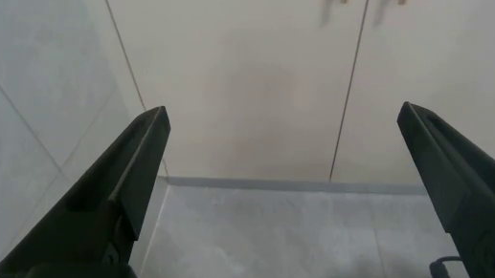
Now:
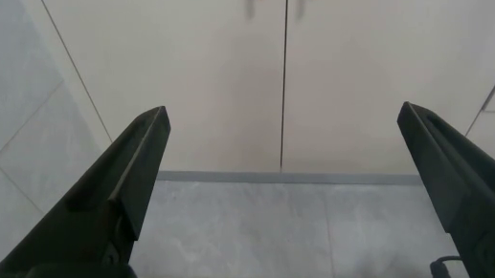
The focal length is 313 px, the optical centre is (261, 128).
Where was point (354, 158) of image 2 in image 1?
[408, 168]
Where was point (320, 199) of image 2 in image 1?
[365, 208]
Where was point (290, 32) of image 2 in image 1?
[365, 39]
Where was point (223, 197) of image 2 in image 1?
[266, 205]
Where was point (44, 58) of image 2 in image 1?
[103, 62]
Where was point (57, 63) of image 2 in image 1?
[115, 67]
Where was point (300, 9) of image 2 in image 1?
[380, 15]
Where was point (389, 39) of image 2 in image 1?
[467, 47]
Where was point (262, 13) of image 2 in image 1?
[340, 19]
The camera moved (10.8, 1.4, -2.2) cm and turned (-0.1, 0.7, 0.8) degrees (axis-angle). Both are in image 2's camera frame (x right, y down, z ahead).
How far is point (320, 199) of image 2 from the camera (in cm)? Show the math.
Same point in image 1: (365, 208)
Lens distortion: small
Corrected for the turn = (365, 208) rotated by (0.1, -0.7, -0.8) degrees = (362, 206)
Disparity in x = 362 - 320 = 42 px
Pixels from centre = 362 - 261 = 101 px
Depth = (focal length * move right - pixels from centre * move ahead) / disparity = (313 * 10.8 - 101 * (-2.2)) / 42 = (3380.4 - (-222.2)) / 42 = 3602.6 / 42 = 85.8 cm
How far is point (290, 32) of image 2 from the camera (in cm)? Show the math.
Same point in image 1: (365, 39)
Lens distortion: small
Corrected for the turn = (365, 39) rotated by (0.1, -0.7, -0.8) degrees = (360, 37)
Disparity in x = 360 - 290 = 70 px
Pixels from centre = 360 - 261 = 99 px
Depth = (focal length * move right - pixels from centre * move ahead) / disparity = (313 * 10.8 - 99 * (-2.2)) / 70 = (3380.4 - (-217.8)) / 70 = 3598.2 / 70 = 51.4 cm
